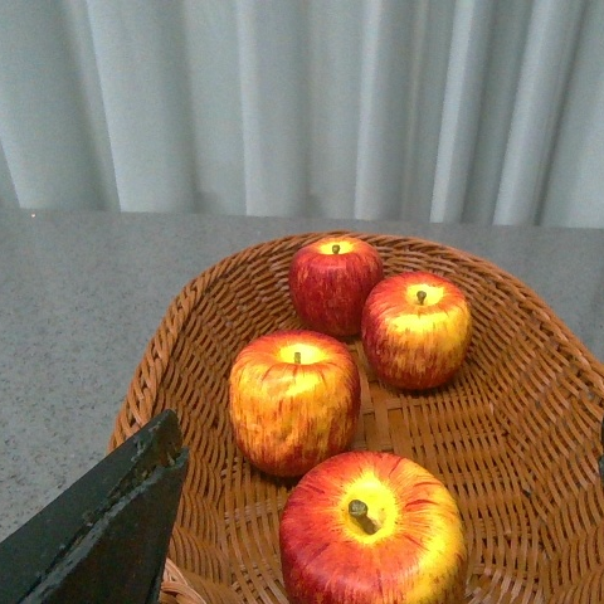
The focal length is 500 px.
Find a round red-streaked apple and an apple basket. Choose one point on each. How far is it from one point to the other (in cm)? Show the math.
Round red-streaked apple: at (371, 527), depth: about 17.1 cm
Apple basket: at (508, 434), depth: about 29.5 cm
Difference in the image plane: about 8.9 cm
Depth difference = 29.5 - 17.1 = 12.4 cm
Straight-line distance = sqrt(difference in the image plane^2 + depth difference^2) = sqrt(8.9^2 + 12.4^2) = 15.3 cm
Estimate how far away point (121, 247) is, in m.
0.557
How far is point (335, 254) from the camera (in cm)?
34.9
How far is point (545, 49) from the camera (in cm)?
54.9
